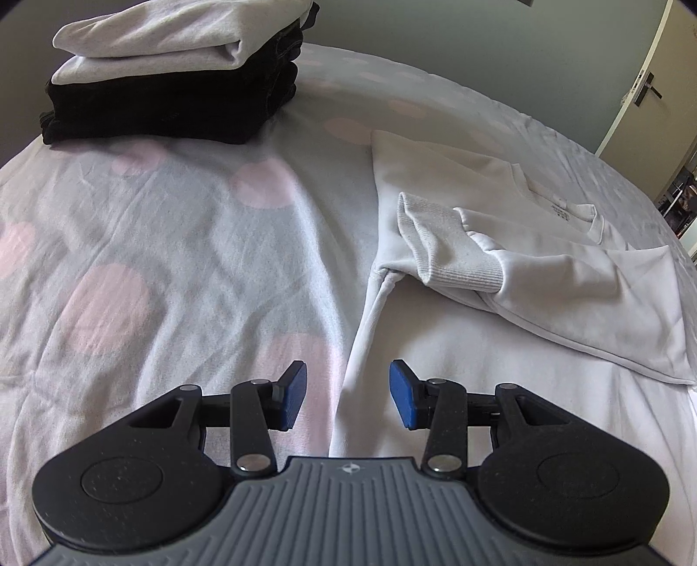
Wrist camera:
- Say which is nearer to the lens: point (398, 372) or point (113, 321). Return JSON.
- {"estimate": "point (398, 372)"}
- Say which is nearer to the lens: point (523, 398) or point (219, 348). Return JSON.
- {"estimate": "point (523, 398)"}
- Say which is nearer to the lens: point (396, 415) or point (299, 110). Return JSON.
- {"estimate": "point (396, 415)"}
